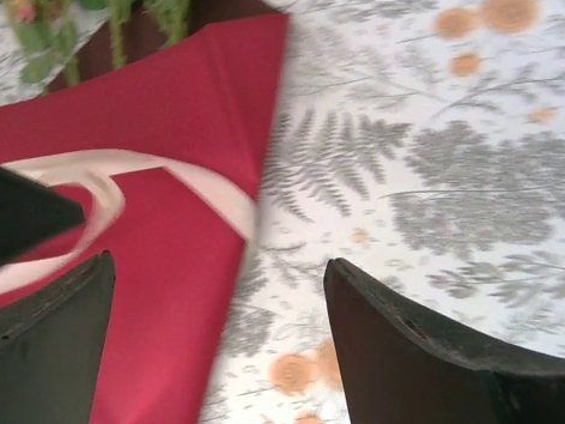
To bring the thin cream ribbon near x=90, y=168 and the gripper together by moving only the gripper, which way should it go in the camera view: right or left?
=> left
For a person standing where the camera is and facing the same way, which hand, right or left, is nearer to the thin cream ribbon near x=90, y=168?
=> left
